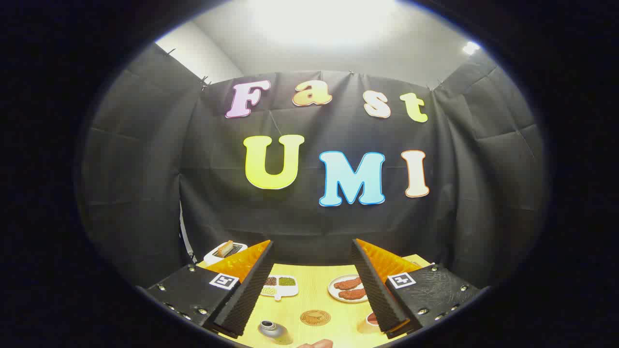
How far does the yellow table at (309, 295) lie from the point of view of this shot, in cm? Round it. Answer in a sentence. It's roughly 40 cm from the lens.
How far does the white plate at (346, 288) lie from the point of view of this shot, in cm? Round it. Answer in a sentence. It's roughly 42 cm from the lens.
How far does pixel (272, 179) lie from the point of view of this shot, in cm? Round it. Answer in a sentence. It's roughly 71 cm from the lens.
